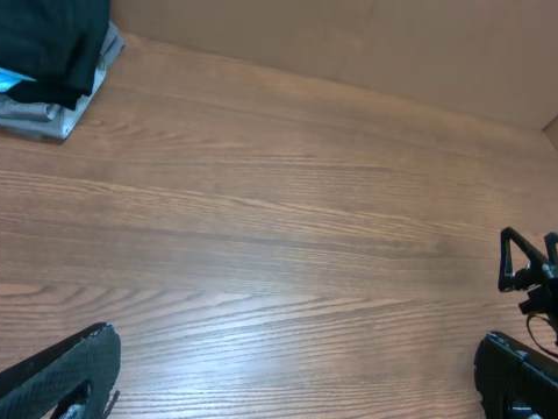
distance camera pixel column 301, row 109
Report lengths in cm. Tell me briefly. The camera is 78.8 centimetres from pixel column 301, row 109.
distance camera pixel column 515, row 135
Report lengths in cm. Tell me briefly. The camera is 100.6 centimetres from pixel column 515, row 135.
distance camera pixel column 464, row 317
Report lengths in cm. Tell me briefly. The camera is 60.9 centimetres from pixel column 464, row 317.
